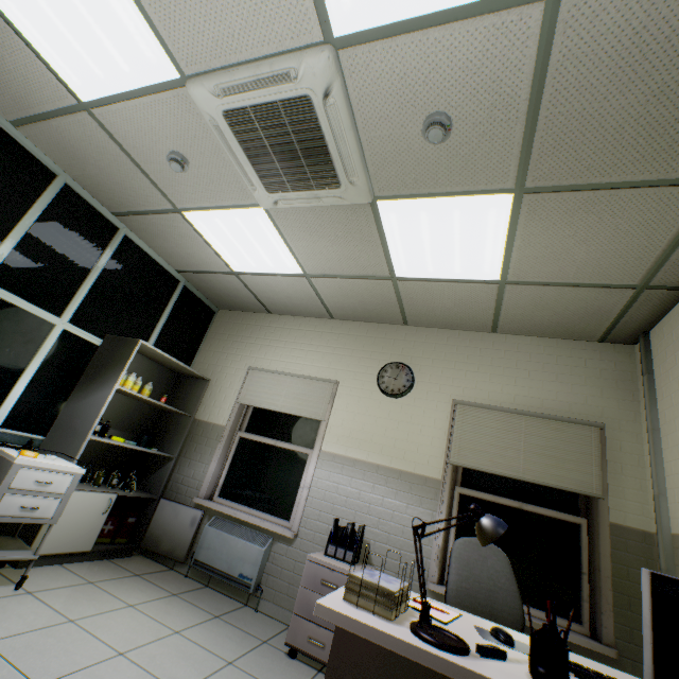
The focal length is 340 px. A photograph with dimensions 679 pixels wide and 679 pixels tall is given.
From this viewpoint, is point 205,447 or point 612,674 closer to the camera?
point 612,674

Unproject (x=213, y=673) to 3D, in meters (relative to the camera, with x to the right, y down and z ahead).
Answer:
(-0.82, 2.16, 2.20)

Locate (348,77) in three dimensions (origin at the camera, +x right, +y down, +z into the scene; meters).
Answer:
(0.05, -1.44, 1.87)

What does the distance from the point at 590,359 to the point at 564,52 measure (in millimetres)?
2898

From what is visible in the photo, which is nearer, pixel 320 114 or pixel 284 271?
pixel 320 114

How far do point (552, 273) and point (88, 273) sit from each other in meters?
4.50

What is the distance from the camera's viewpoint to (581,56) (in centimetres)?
154

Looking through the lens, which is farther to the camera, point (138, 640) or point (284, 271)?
point (284, 271)

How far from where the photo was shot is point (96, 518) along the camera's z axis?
3316 mm

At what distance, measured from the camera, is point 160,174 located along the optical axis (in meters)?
2.96

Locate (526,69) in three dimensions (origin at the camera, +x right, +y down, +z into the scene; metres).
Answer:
(0.90, -1.30, 1.64)

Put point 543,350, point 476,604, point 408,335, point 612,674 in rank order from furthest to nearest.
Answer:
point 408,335
point 543,350
point 476,604
point 612,674

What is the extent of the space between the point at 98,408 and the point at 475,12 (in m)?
4.07

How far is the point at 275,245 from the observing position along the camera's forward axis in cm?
346

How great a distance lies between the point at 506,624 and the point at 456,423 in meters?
1.65

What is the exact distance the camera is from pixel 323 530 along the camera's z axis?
349 cm

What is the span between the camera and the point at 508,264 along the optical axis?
2.86 metres

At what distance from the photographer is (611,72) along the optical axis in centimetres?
156

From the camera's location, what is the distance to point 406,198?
2523 millimetres

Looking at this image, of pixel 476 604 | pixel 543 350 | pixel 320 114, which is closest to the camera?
pixel 320 114

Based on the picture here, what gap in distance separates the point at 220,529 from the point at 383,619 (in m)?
2.99

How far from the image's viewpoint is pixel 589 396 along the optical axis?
3.33 m

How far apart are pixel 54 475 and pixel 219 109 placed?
2960mm
